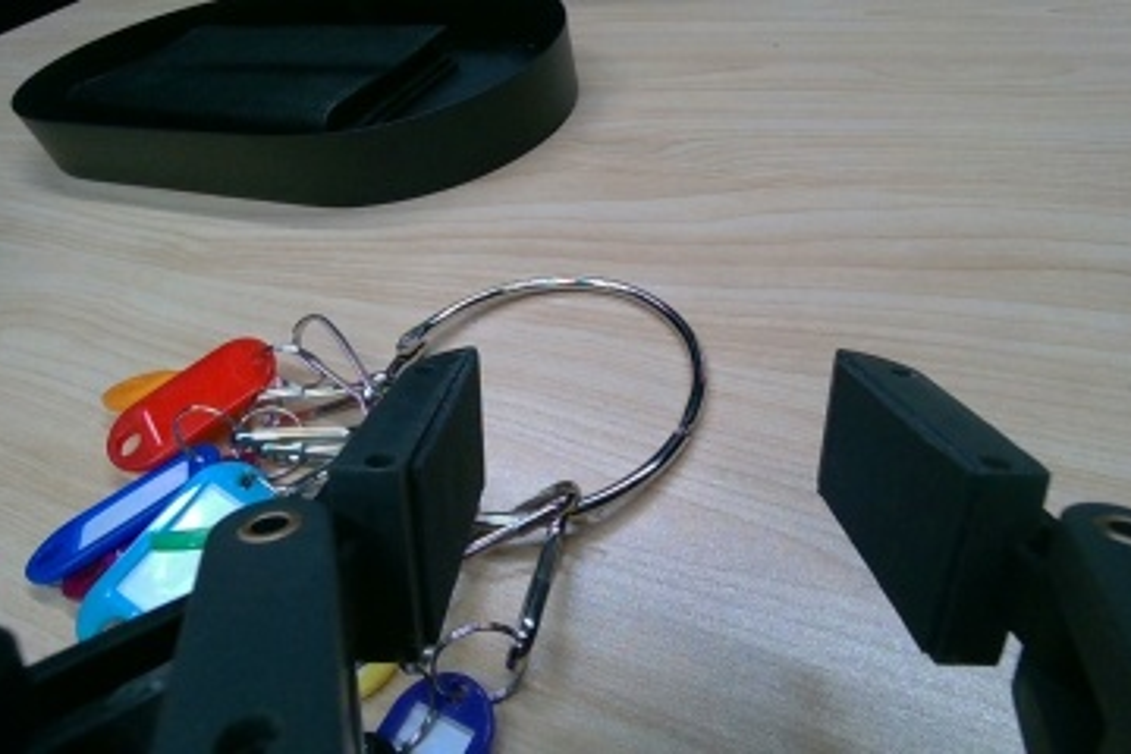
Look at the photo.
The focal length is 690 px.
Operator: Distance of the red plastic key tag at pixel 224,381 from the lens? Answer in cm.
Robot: 17.8 cm
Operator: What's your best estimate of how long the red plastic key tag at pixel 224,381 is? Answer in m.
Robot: 0.048 m
